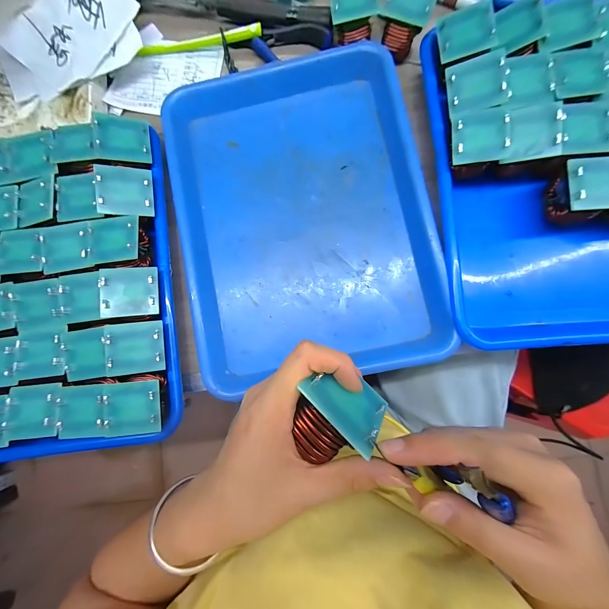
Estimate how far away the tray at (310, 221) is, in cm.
27.0
